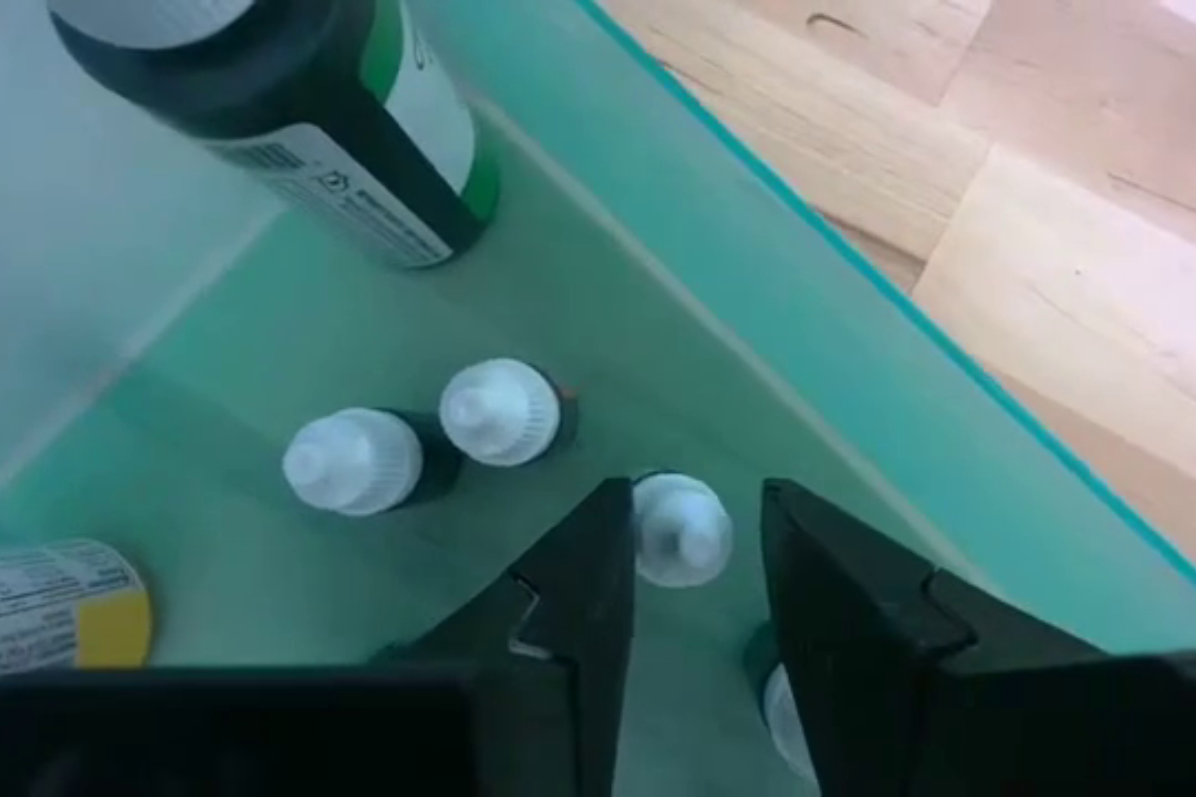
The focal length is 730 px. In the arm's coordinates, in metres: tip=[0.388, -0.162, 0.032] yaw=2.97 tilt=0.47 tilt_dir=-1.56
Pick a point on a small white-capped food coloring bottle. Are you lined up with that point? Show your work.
Small white-capped food coloring bottle: at (681, 528)
Where the gripper would land: (714, 519)
Gap right in the image ≈ -0.004 m
Gap up in the image ≈ -0.001 m
Image right, in the arm's axes = (cos(yaw), sin(yaw)) = (cos(2.97), sin(2.97)) = (-0.985, 0.171)
Image up, in the arm's axes = (-sin(yaw), cos(yaw)) = (-0.171, -0.985)
Move = gap right * image right + gap up * image up = -0.004 * (-0.985, 0.171) + (-0.001) * (-0.171, -0.985) = (0.004, 0.000) m
New position = tip + move = (0.388, -0.162) + (0.004, 0.000) = (0.392, -0.162) m
Length of the move = sqrt(0.004^2 + 0.000^2) = 0.004 m
Lined up (within 0.02 m)? 0.004 < 0.02, so yes
